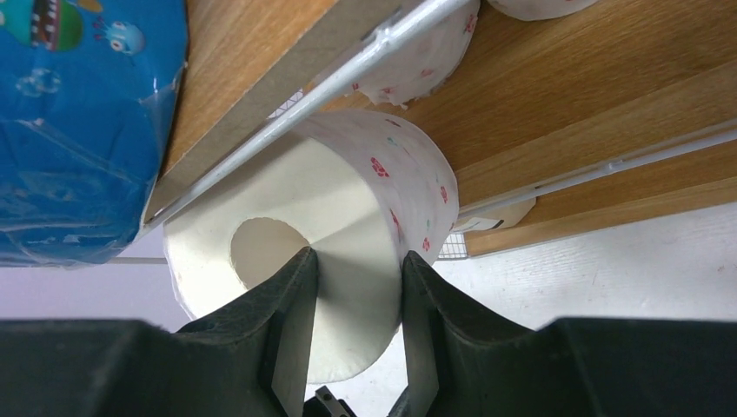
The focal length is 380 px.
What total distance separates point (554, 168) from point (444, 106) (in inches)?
3.16

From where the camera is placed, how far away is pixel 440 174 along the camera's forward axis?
20.7 centimetres

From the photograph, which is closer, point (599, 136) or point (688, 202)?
point (599, 136)

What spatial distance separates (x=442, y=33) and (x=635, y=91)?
100 mm

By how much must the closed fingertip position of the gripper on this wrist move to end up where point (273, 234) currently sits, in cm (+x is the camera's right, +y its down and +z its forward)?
(-3.7, -0.7, 1.4)

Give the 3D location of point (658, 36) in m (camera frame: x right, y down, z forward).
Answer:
(0.124, -0.073, 0.158)

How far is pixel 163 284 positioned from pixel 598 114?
2.636ft

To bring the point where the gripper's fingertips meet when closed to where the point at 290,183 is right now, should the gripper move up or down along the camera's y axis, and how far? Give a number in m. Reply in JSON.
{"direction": "up", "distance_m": 0.027}

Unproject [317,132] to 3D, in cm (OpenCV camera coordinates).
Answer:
(-1.7, -2.7, 13.3)

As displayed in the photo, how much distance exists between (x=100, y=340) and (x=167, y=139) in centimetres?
8.4

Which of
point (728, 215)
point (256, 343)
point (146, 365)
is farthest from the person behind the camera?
point (728, 215)

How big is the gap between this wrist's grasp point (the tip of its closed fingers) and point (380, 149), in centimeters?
4.3

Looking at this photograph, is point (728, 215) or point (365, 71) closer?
point (365, 71)

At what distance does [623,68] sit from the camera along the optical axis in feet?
0.548

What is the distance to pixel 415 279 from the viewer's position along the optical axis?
0.107m

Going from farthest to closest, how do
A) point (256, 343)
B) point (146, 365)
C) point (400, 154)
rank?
point (400, 154)
point (256, 343)
point (146, 365)

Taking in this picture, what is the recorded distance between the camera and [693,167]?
12.95 inches

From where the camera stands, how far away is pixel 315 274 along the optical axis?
0.429ft

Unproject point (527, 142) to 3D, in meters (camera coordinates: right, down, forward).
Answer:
(0.085, -0.034, 0.197)

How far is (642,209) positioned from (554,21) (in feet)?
0.835

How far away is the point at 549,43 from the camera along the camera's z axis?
0.191m

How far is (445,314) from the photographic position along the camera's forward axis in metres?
0.081

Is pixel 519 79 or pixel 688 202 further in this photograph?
pixel 688 202

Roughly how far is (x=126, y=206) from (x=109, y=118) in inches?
1.00

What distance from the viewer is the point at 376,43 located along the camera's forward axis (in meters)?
0.062

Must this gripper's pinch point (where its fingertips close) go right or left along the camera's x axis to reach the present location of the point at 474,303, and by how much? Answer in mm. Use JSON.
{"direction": "right", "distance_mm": 29}

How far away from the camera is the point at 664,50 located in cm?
15.7
